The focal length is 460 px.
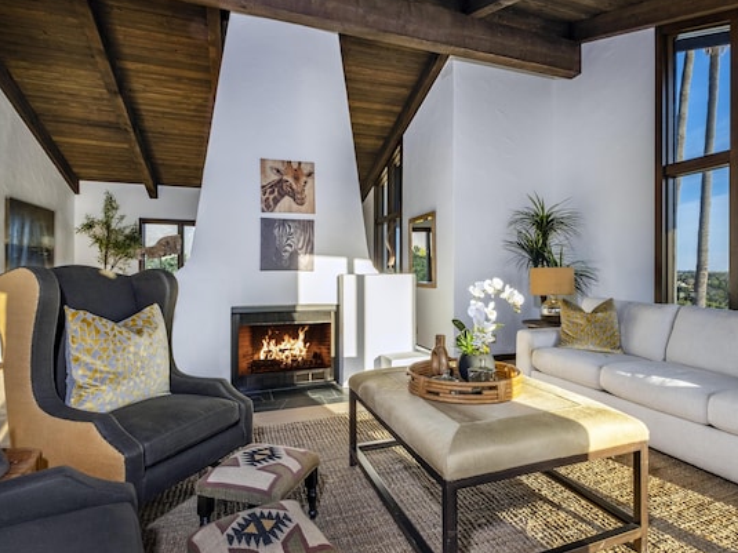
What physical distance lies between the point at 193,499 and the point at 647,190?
4521 millimetres

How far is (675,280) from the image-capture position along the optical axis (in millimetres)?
4137

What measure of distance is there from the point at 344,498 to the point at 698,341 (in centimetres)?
249

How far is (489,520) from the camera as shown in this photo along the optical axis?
1.95 metres

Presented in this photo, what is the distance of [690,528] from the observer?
183 cm

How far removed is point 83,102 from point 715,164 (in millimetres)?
7071

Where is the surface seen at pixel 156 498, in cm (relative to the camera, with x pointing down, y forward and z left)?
(107, 227, 102)

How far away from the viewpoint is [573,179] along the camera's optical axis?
518 centimetres

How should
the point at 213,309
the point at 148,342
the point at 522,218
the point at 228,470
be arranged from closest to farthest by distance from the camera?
the point at 228,470 < the point at 148,342 < the point at 213,309 < the point at 522,218

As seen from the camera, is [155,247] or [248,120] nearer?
[248,120]

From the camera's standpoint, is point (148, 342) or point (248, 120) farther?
point (248, 120)

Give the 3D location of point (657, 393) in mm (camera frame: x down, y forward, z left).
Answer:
(673, 2527, -1656)

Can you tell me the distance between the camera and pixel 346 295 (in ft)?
14.1

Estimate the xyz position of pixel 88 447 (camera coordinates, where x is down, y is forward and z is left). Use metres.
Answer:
(0.65, 1.82, 1.07)

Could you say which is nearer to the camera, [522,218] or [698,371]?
[698,371]

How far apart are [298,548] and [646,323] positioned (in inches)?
122

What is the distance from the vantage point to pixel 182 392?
2474 mm

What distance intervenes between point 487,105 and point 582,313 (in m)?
2.97

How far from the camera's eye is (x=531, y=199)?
5.40m

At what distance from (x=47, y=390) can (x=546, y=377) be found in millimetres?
3184

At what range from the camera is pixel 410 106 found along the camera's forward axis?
6375 mm

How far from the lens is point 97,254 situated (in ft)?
25.3

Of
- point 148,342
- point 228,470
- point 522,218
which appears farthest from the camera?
point 522,218
